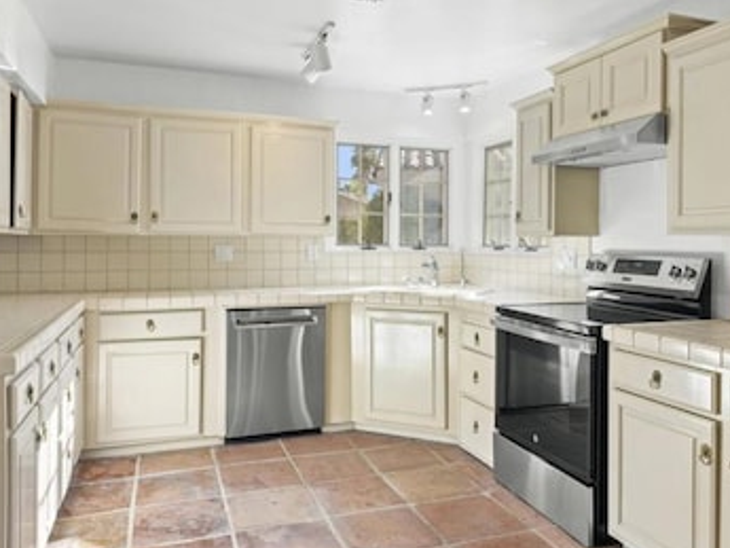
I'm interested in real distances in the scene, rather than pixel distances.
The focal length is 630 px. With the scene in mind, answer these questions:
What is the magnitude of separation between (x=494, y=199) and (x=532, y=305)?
1570 mm

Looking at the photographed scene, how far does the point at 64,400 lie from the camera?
9.29 ft

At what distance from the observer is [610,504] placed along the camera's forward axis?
2.47 meters

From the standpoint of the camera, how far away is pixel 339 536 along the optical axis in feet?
8.73

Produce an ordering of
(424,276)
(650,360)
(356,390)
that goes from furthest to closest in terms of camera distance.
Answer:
(424,276)
(356,390)
(650,360)

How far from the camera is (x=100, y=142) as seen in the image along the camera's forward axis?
3.67 metres

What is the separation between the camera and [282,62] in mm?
3901

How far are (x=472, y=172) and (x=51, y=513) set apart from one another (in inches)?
136

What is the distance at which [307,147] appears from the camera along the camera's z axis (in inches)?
161

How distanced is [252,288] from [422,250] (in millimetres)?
1316

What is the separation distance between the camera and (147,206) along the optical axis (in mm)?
3765

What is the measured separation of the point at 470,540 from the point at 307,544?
2.17ft

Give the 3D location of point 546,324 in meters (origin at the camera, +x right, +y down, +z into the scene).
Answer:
(0.80, 0.22, 2.76)

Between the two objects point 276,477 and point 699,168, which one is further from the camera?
point 276,477

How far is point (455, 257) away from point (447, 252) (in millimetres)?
73

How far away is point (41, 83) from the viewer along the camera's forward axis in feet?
11.1

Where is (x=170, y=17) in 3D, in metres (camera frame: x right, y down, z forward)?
(-0.97, -1.29, 3.15)

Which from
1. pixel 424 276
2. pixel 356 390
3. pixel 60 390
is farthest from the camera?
pixel 424 276

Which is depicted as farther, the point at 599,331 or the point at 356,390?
the point at 356,390

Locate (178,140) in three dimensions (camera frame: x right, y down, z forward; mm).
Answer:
(-1115, -807, 3809)

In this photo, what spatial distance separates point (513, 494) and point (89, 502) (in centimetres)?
197

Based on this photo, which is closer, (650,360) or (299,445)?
(650,360)

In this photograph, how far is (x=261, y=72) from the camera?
13.7ft
